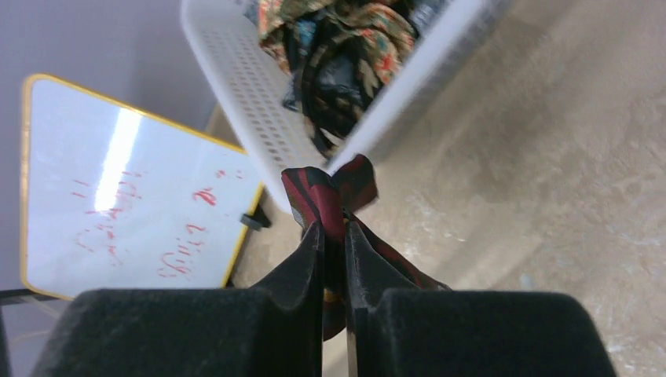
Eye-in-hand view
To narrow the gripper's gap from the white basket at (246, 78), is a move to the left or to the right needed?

left

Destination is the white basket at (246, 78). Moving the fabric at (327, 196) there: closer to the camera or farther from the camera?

farther

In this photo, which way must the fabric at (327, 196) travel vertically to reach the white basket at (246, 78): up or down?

up

